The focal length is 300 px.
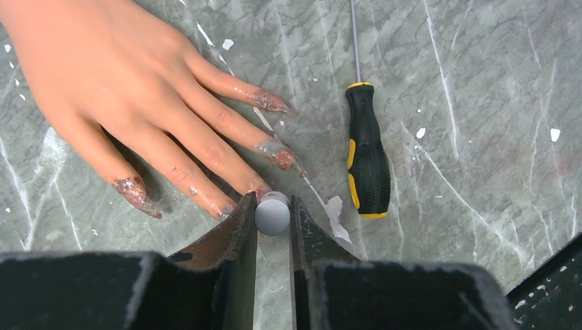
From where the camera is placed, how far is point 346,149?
20.2 centimetres

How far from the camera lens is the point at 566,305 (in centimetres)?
22.1

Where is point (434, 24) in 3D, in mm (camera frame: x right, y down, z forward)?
(100, -98, 211)

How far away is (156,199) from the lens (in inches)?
7.33

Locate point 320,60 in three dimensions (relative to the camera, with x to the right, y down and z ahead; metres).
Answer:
(0.019, -0.069, 0.200)

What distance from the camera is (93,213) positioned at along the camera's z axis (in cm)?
18.2

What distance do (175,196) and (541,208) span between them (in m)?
0.260

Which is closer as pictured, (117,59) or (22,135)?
(117,59)

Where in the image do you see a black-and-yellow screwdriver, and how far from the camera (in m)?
[366, 161], 0.181 m

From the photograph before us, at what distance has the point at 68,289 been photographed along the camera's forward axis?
32 mm

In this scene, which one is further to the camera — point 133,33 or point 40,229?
point 40,229

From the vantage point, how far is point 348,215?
0.202 meters

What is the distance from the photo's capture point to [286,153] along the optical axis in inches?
7.02

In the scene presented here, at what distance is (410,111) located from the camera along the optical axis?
0.208m

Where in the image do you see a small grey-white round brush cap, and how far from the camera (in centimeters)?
(272,213), 12.5 centimeters

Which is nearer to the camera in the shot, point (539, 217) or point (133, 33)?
point (133, 33)

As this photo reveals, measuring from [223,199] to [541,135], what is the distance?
0.765 ft

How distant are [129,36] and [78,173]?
0.291 ft

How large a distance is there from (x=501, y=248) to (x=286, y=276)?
158mm
